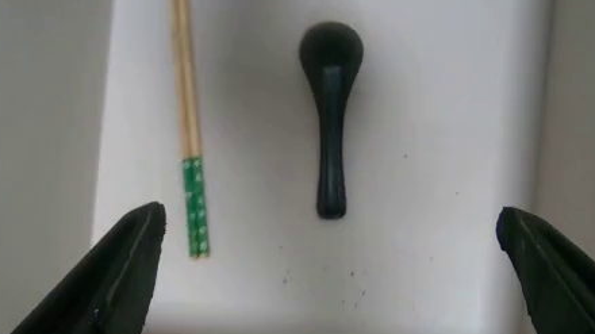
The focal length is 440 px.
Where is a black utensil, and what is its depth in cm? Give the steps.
Position in the image: (333, 48)
Edge pixels: (331, 22), (331, 218)
Apparent span = 218 - 22 = 196 px
Actual span ≈ 14.3 cm
Distance = focal length · actual span / apparent span = 440 · 14.3 / 196 = 32.1 cm
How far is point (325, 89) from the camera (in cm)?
31.4
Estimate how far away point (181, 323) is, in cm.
33.4
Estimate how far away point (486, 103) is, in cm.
32.5
